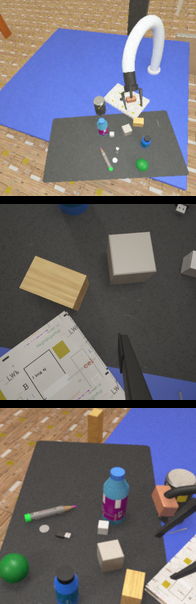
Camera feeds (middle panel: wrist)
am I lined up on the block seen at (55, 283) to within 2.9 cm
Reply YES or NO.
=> YES
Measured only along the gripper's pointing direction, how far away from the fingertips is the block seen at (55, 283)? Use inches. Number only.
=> 2.9
